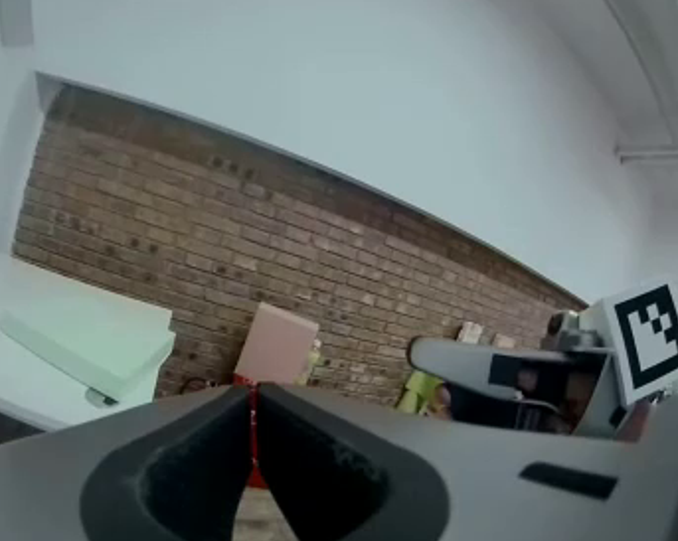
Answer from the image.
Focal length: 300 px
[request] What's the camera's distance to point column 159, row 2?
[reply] around 68.8 centimetres
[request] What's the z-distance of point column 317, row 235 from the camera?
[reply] around 131.4 centimetres
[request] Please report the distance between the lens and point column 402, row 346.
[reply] around 167.8 centimetres
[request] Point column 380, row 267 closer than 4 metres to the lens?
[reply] yes
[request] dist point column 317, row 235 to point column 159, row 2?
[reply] around 113.5 centimetres
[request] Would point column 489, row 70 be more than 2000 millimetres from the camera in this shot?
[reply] no
